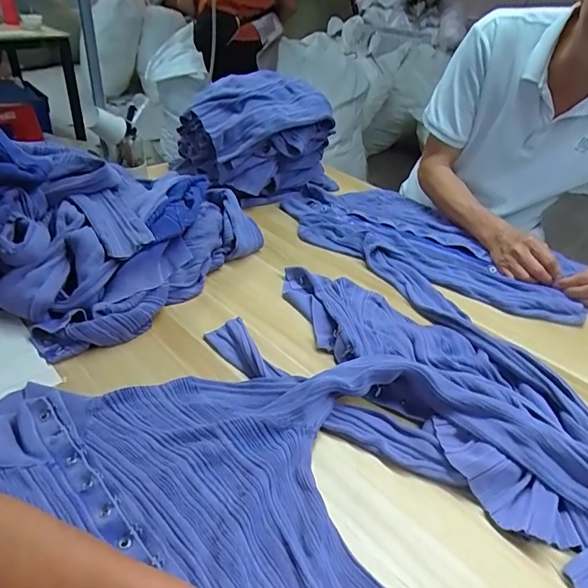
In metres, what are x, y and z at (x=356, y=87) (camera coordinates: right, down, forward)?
(0.288, -0.957, 2.134)

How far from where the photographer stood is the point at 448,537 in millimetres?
441

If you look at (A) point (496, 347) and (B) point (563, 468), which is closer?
(B) point (563, 468)

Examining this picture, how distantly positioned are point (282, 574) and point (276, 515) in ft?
0.173

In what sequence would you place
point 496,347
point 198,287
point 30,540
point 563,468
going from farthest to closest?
point 198,287, point 496,347, point 563,468, point 30,540

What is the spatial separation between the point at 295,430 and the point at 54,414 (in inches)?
10.31

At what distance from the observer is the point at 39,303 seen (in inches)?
24.21

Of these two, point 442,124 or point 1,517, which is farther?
point 442,124

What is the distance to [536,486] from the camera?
1.542ft

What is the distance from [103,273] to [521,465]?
56.1 cm

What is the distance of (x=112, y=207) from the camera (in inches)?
27.27

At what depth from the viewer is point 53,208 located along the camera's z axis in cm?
67.9

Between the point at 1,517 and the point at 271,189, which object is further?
the point at 271,189

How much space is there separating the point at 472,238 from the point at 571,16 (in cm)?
41.6

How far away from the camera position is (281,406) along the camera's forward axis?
520mm

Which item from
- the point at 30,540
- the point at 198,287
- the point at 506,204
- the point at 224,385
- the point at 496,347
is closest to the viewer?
the point at 30,540

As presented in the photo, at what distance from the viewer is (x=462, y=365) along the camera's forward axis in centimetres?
60.0

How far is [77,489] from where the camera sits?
1.434 ft

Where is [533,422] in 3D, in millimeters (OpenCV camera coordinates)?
(251, 135, 483)

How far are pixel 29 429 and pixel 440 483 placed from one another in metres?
0.435

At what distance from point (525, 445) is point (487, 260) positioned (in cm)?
46.0

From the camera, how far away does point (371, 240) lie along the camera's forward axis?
83.9cm

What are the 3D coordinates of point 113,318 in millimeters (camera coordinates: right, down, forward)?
(-234, 32, 597)
